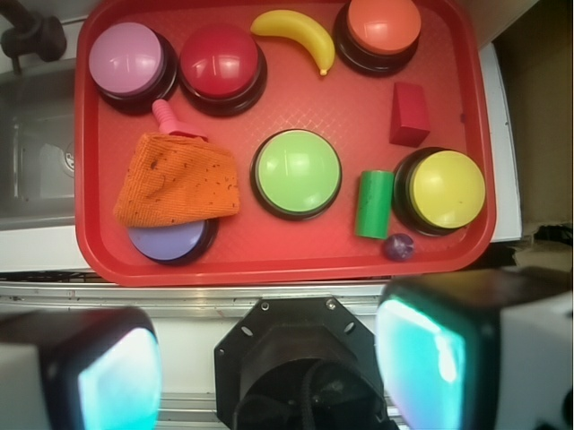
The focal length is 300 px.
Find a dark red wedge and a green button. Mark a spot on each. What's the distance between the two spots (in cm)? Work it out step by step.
Dark red wedge: pixel (411, 114), depth ≈ 27.3 cm
Green button: pixel (297, 172), depth ≈ 26.6 cm
Difference across the image ≈ 12.3 cm
Depth difference = 27.3 − 26.6 = 0.7 cm
Distance = √(difference across the image² + depth difference²) = √(12.3² + 0.7²) = 12.3 cm
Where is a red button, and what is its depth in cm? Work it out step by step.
Location: (221, 60)
Edges: (178, 62), (258, 62)
Span in pixels = 258 − 178 = 80 px
Real span ≈ 7.3 cm
Depth = focal length × real span / span in pixels = 300 × 7.3 / 80 = 27.4 cm
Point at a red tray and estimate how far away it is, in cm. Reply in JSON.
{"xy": [269, 265], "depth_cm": 28.7}
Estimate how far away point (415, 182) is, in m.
0.26
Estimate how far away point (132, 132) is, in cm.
29.6
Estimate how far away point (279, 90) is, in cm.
29.1
